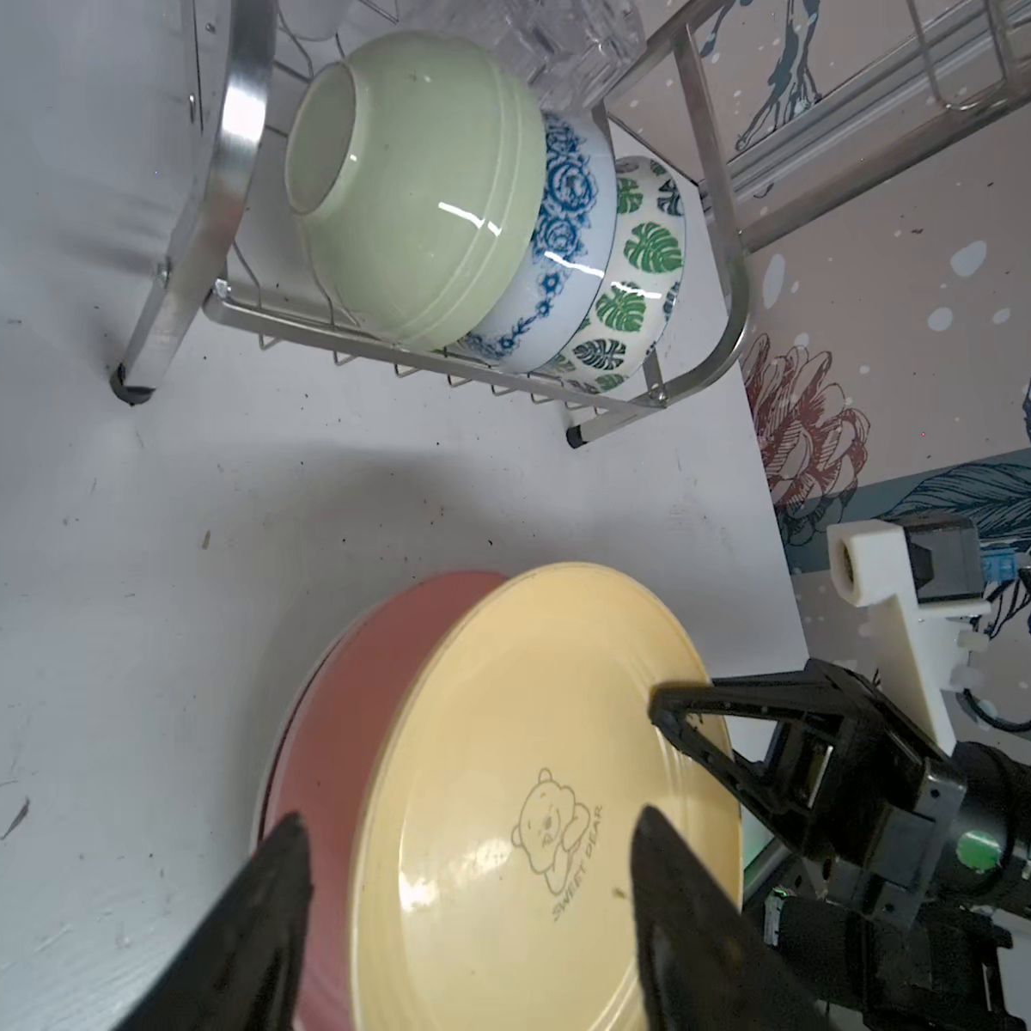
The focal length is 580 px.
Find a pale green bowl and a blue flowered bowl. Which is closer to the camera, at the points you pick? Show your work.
Pale green bowl: at (417, 137), depth ~ 19.9 cm
Blue flowered bowl: at (520, 334), depth ~ 26.6 cm
Depths: 19.9 < 26.6
Closer: pale green bowl
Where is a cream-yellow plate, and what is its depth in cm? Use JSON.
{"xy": [526, 764], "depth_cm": 23.5}
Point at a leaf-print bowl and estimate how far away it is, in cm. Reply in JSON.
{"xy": [623, 324], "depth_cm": 29.2}
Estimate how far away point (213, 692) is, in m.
0.242
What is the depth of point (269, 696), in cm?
25.7
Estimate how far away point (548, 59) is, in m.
0.276
